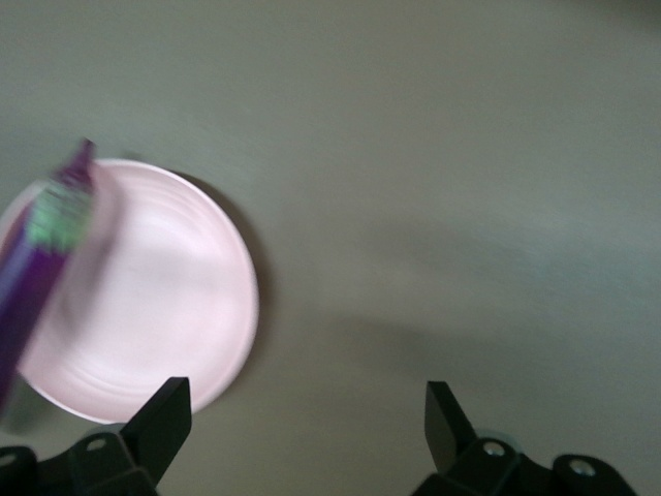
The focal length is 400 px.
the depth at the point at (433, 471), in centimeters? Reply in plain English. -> In camera coordinates, the point at (433, 471) has a depth of 33.0 cm.
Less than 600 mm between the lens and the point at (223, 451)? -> yes
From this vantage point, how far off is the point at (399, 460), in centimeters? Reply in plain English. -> The camera sees the point at (399, 460) at a depth of 32.9 cm.
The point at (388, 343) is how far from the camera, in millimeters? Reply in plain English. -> In camera coordinates, the point at (388, 343) has a depth of 319 mm.
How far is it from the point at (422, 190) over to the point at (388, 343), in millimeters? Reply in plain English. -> A straight line from the point at (422, 190) to the point at (388, 343) would be 123 mm long.
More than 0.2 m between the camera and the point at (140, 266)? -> yes
